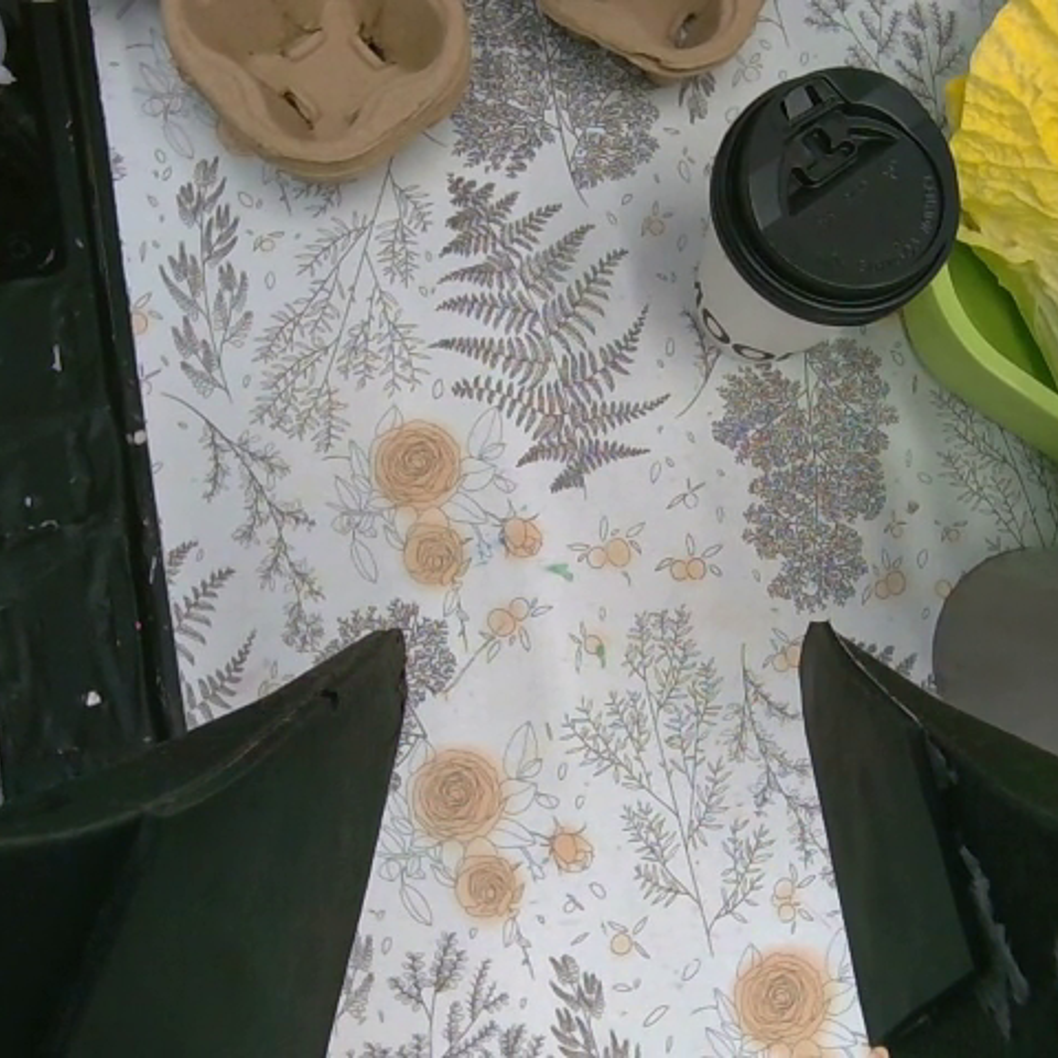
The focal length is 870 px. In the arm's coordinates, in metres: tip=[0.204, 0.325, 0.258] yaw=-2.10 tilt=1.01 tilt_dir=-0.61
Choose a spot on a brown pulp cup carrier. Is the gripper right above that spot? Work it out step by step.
Brown pulp cup carrier: at (318, 87)
Where the gripper would land: (548, 650)
Offset right in the image ≈ -0.105 m
Offset up in the image ≈ 0.247 m
Image right, in the arm's axes = (cos(yaw), sin(yaw)) = (cos(-2.10), sin(-2.10)) = (-0.505, -0.863)
Image up, in the arm's axes = (-sin(yaw), cos(yaw)) = (0.863, -0.505)
Move = offset right × image right + offset up × image up = -0.105 × (-0.505, -0.863) + 0.247 × (0.863, -0.505) = (0.266, -0.034) m
New position = tip + move = (0.204, 0.325) + (0.266, -0.034) = (0.470, 0.291) m
Distance to move = √(0.266² + (-0.034)²) = 0.268 m
Lined up (within 0.02 m)? 0.268 ≥ 0.02, so no
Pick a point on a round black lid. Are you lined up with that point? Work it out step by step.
Round black lid: at (834, 192)
Where the gripper would land: (548, 650)
Offset right in the image ≈ 0.092 m
Offset up in the image ≈ 0.156 m
Image right, in the arm's axes = (cos(yaw), sin(yaw)) = (cos(-2.10), sin(-2.10)) = (-0.505, -0.863)
Image up, in the arm's axes = (-sin(yaw), cos(yaw)) = (0.863, -0.505)
Move = offset right × image right + offset up × image up = 0.092 × (-0.505, -0.863) + 0.156 × (0.863, -0.505) = (0.088, -0.158) m
New position = tip + move = (0.204, 0.325) + (0.088, -0.158) = (0.292, 0.167) m
Distance to move = √(0.088² + (-0.158)²) = 0.181 m
Lined up (within 0.02 m)? 0.181 ≥ 0.02, so no
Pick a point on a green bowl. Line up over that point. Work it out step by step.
Green bowl: at (975, 347)
Where the gripper would land: (548, 650)
Offset right in the image ≈ 0.162 m
Offset up in the image ≈ 0.118 m
Image right, in the arm's axes = (cos(yaw), sin(yaw)) = (cos(-2.10), sin(-2.10)) = (-0.505, -0.863)
Image up, in the arm's axes = (-sin(yaw), cos(yaw)) = (0.863, -0.505)
Move = offset right × image right + offset up × image up = 0.162 × (-0.505, -0.863) + 0.118 × (0.863, -0.505) = (0.020, -0.199) m
New position = tip + move = (0.204, 0.325) + (0.020, -0.199) = (0.224, 0.126) m
Distance to move = √(0.020² + (-0.199)²) = 0.200 m
Lined up before moving (within 0.02 m)? 0.200 ≥ 0.02, so no
